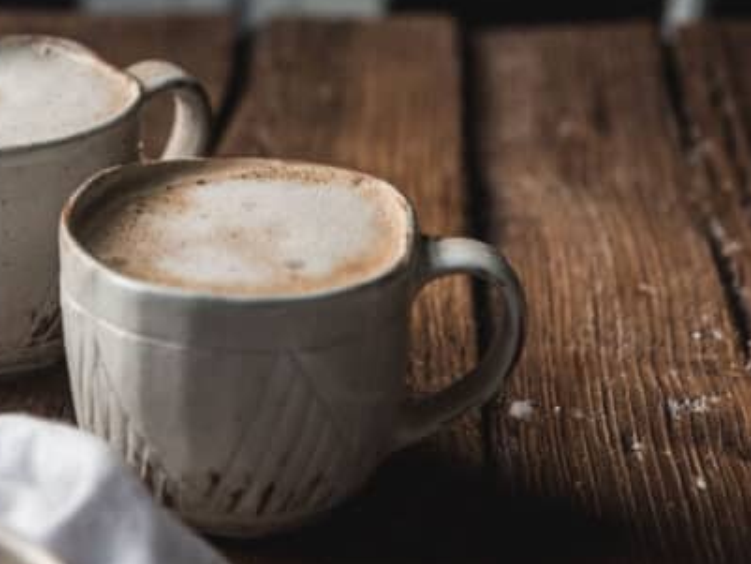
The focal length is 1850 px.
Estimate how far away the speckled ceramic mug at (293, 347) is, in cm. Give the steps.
Edges: (62, 338), (523, 338)
Real size ~ 13.4 cm
Size in pixels = 523 - 62 = 461 px
Depth = focal length * real size / size in pixels = 1850 * 13.4 / 461 = 53.8 cm
